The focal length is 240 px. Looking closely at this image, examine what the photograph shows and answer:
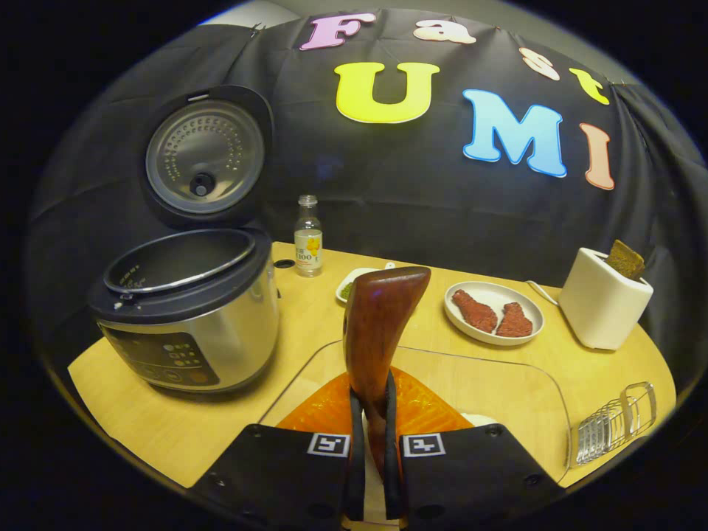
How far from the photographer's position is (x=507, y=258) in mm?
657

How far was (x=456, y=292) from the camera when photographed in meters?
0.46

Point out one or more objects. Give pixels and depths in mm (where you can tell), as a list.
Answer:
- small bottle [307, 247]: 507 mm
- plate [494, 313]: 388 mm
- rice cooker [186, 310]: 151 mm
- clear glass dish [490, 372]
- wooden spoon [380, 332]: 82 mm
- white toaster [605, 307]

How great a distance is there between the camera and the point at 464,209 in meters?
0.64

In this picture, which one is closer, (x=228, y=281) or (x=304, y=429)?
(x=304, y=429)

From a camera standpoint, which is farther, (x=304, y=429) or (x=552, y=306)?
(x=552, y=306)

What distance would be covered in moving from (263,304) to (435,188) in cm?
60.1

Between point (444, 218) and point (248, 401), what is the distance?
0.69m

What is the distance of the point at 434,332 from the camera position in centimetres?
36.5

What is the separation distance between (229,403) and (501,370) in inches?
14.59

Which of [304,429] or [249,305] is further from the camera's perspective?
[249,305]

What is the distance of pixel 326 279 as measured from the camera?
54.3 cm

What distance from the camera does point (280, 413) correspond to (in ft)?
0.69

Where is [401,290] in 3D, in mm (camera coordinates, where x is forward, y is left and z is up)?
(78, -16, -10)

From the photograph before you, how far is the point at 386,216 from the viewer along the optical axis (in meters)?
0.70

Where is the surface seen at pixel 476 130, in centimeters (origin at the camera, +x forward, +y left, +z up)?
(52.9, -35.4, 46.4)

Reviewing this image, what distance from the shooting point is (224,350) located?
0.18 m

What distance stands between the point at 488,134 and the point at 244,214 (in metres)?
0.70
